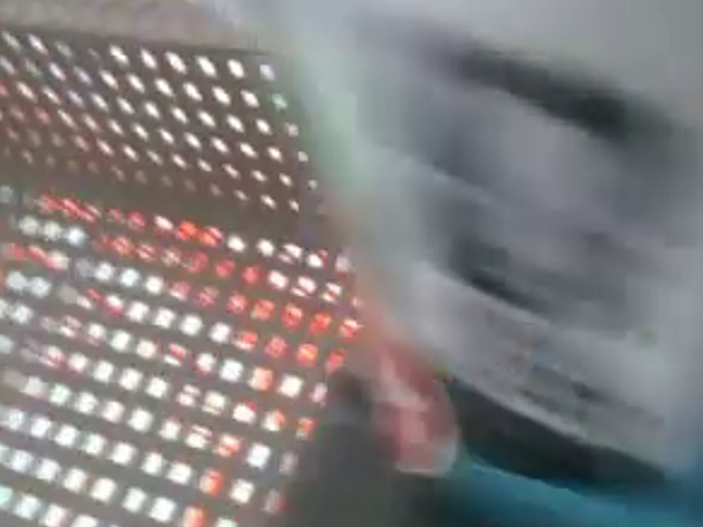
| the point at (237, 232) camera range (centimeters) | 29 |
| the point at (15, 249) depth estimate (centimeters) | 32 |
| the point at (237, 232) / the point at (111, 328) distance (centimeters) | 5 |
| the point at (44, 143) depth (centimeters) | 31 |
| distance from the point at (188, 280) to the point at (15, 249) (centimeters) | 8 |
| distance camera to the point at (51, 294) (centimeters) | 31 |
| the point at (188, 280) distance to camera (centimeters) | 29 |
